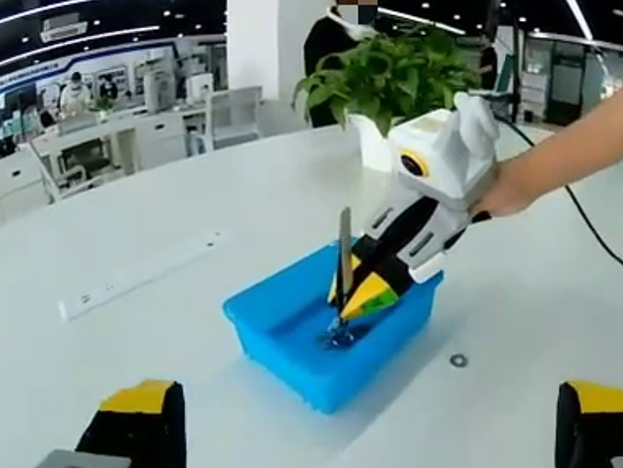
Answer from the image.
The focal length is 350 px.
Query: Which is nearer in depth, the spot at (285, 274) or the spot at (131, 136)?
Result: spot at (285, 274)
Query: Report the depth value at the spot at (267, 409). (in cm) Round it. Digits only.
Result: 24
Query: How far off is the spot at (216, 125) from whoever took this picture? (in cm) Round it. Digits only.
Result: 253
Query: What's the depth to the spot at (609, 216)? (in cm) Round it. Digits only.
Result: 49
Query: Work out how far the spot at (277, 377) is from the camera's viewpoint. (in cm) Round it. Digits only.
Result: 27
